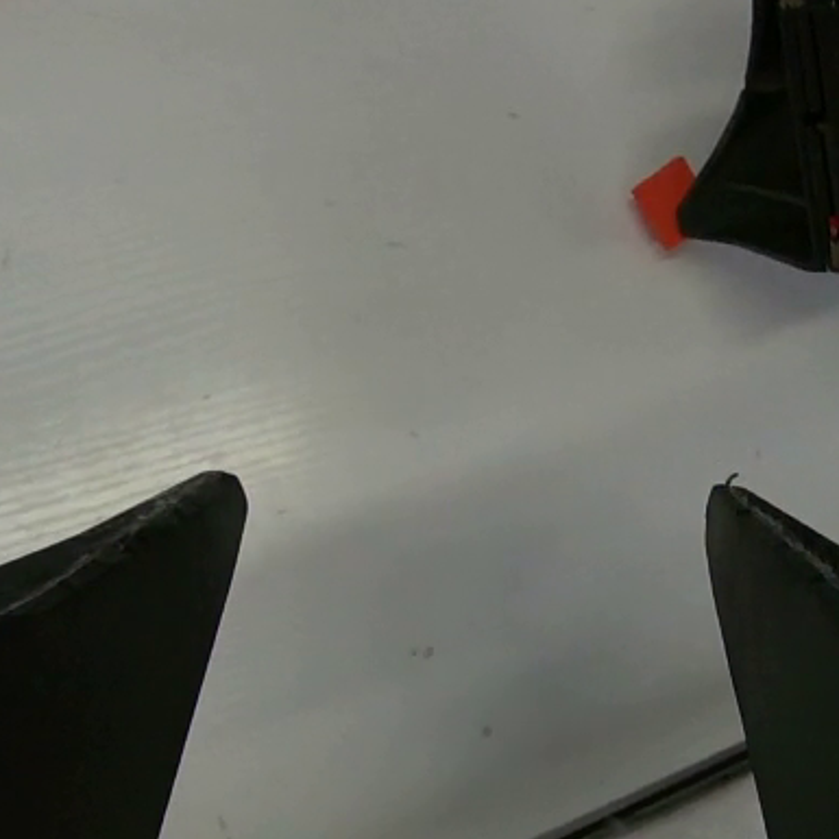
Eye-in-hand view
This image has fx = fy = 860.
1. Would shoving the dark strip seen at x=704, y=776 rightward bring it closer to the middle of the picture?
no
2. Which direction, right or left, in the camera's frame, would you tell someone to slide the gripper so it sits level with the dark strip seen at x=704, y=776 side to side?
right
